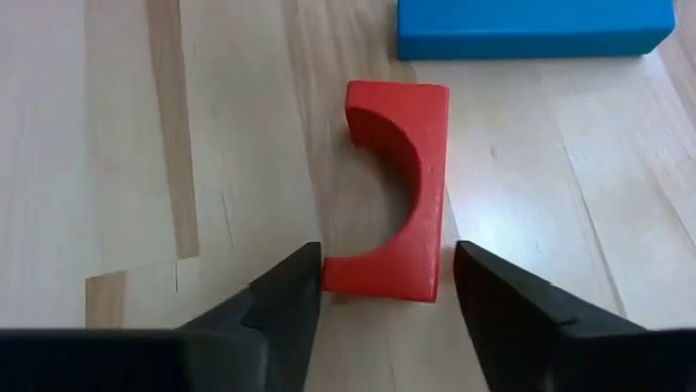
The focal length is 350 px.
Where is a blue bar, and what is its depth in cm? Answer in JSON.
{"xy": [533, 27], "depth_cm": 11.7}
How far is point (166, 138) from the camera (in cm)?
13.6
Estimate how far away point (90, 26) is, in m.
0.152
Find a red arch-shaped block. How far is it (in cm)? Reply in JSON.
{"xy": [431, 190], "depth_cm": 9.5}
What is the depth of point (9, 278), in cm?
12.8
